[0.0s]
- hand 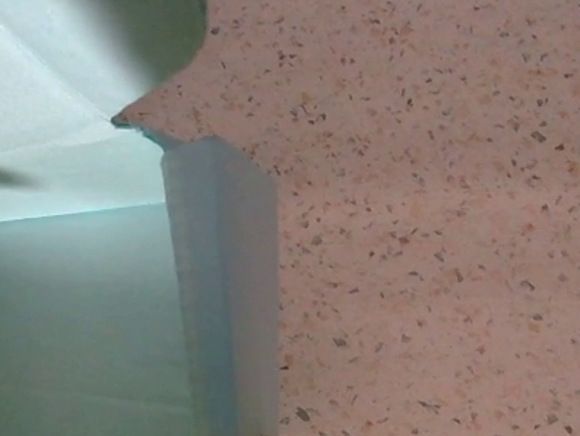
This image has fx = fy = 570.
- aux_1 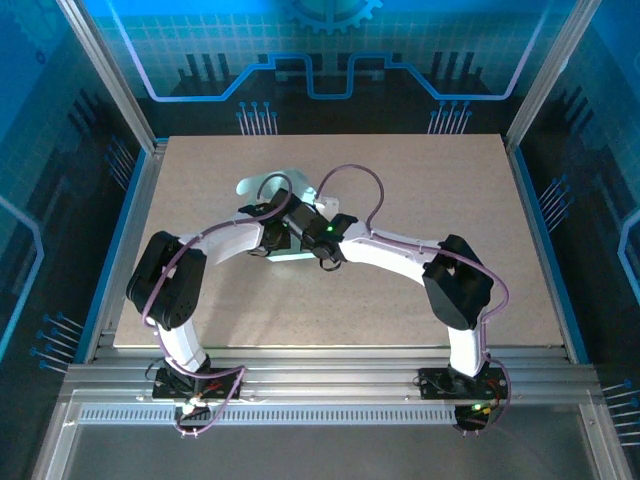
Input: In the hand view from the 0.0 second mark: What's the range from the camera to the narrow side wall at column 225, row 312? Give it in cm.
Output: 6.5cm
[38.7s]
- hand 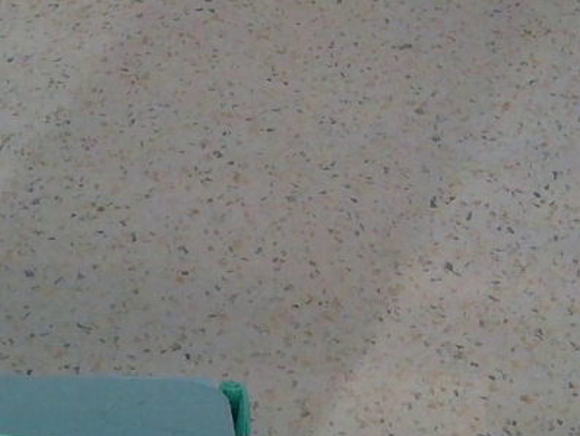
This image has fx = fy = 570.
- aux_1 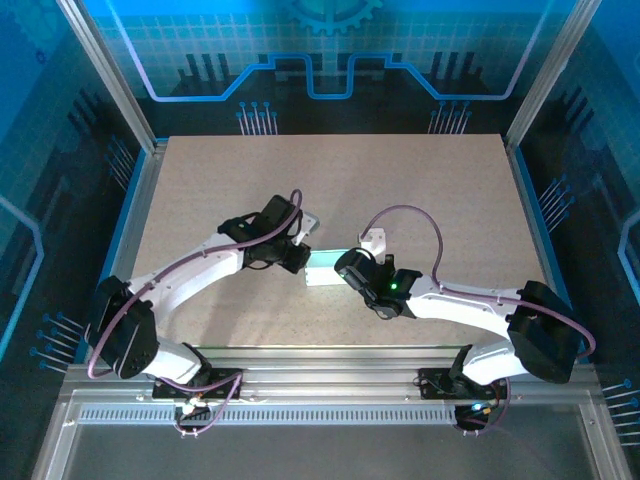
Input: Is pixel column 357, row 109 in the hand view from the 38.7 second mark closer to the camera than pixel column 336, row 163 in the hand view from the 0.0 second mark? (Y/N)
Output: N
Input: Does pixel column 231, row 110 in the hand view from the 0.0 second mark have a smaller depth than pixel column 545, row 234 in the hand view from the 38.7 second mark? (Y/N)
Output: Y
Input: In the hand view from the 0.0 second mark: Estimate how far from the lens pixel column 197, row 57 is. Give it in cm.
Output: 21.8cm
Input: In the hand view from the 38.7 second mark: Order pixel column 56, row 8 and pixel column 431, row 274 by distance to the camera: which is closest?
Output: pixel column 431, row 274
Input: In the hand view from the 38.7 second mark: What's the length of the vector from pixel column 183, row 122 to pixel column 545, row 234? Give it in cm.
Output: 16.9cm
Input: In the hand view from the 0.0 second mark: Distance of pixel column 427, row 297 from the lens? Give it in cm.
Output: 19.4cm
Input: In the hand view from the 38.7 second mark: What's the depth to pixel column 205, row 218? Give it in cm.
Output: 24.5cm
